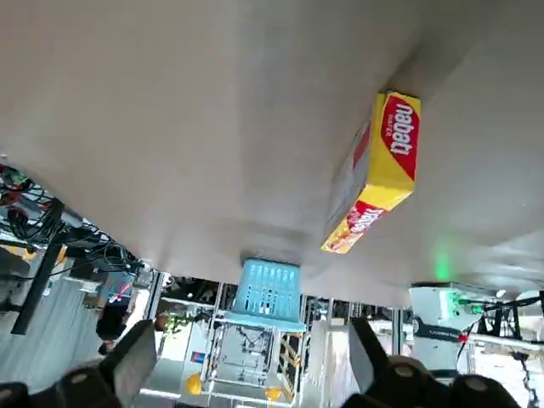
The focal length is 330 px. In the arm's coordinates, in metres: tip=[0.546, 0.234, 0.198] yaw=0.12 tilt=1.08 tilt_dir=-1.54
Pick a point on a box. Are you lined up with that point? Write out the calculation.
Box: pixel (374, 174)
Going straight down, the gripper lands at: (303, 23)
Offset right in the image ≈ 0.067 m
Offset up in the image ≈ -0.059 m
Image right, in the arm's axes = (cos(yaw), sin(yaw)) = (cos(0.12), sin(0.12)) = (0.993, 0.120)
Image up, in the arm's axes = (-sin(yaw), cos(yaw)) = (-0.120, 0.993)
Move = offset right × image right + offset up × image up = 0.067 × (0.993, 0.120) + (-0.059) × (-0.120, 0.993) = (0.074, -0.051) m
Goal = tip + move = (0.546, 0.234) + (0.074, -0.051) = (0.620, 0.183) m
Distance to move = √(0.074² + (-0.051)²) = 0.090 m
Lined up (within 0.02 m)? 0.090 ≥ 0.02, so no
